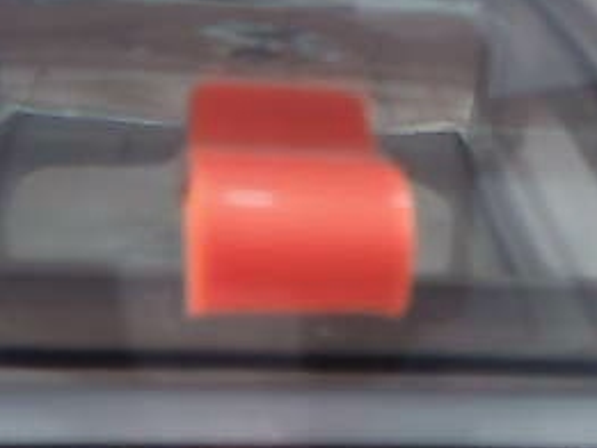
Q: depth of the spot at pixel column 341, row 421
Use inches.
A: 3.5 inches
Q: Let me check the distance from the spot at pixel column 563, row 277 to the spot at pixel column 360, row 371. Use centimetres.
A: 1.9 centimetres
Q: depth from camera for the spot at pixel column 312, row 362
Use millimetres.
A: 85 millimetres
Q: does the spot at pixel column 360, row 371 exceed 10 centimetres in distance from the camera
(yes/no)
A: no
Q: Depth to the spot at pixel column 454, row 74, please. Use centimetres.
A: 7.4 centimetres
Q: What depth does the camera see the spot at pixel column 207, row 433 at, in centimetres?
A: 8.7 centimetres
